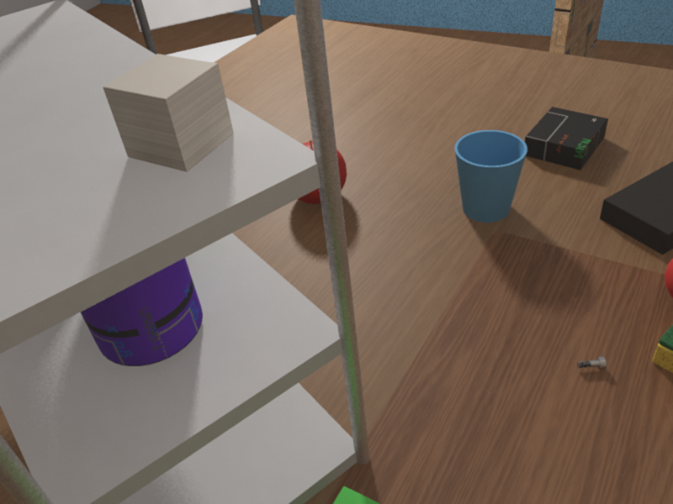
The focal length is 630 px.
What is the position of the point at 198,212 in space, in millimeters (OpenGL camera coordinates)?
(-68, 19, -310)

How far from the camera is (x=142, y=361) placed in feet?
1.356

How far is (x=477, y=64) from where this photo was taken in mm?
1071

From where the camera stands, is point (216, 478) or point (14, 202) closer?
point (14, 202)

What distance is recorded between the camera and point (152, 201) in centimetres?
32.1

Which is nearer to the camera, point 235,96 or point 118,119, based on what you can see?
point 118,119

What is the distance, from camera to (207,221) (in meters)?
0.307

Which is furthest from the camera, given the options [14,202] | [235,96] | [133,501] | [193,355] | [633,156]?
[235,96]

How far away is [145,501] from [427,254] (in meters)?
0.386

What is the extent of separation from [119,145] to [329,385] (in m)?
0.310

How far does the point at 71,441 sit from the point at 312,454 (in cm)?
20.1

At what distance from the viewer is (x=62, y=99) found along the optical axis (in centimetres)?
42.5

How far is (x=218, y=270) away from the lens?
19.25 inches

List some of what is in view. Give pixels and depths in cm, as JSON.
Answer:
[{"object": "cube", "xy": [170, 111], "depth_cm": 31.6}, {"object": "cup", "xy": [489, 181], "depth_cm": 69.8}, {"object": "bolt", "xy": [596, 363], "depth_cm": 56.6}, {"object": "box", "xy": [565, 137], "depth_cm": 81.5}]

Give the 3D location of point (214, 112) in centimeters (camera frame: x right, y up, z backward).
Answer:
(-6.7, 7.7, -34.7)

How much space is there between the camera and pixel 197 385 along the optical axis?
1.325 feet

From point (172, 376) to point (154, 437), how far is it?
0.149ft

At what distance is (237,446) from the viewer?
527mm
